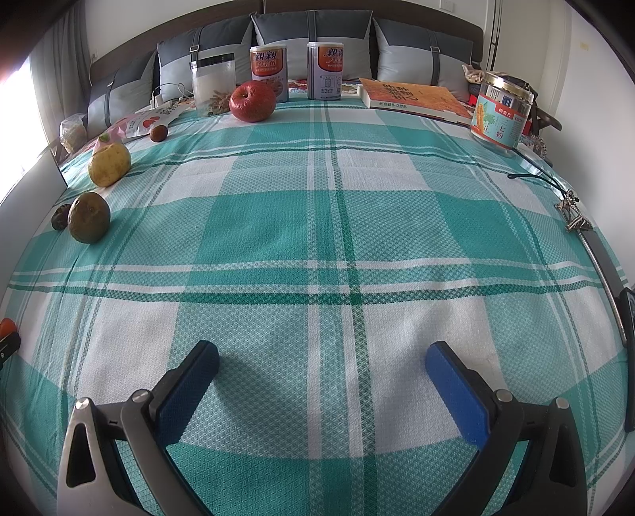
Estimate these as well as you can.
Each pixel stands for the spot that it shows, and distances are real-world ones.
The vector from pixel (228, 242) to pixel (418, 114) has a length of 379 mm.
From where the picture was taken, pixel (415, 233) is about 155 mm away.
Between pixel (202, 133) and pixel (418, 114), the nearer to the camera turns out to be pixel (202, 133).
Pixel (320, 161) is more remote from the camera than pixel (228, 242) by 60 mm.
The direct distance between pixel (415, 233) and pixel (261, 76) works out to 375 mm.
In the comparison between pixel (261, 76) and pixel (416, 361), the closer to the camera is pixel (416, 361).
